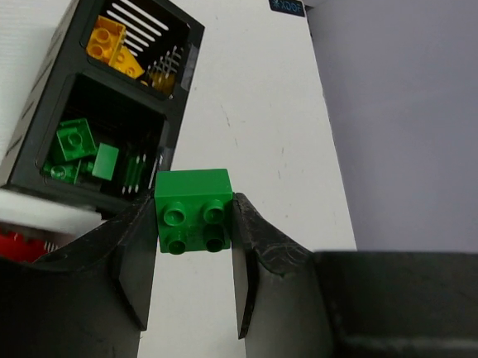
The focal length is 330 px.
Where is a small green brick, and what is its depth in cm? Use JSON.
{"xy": [192, 198], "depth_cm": 13.3}
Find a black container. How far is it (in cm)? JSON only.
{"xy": [129, 113], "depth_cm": 27.3}
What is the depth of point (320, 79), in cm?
71.7
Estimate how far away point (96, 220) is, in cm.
22.0
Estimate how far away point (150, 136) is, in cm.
27.5
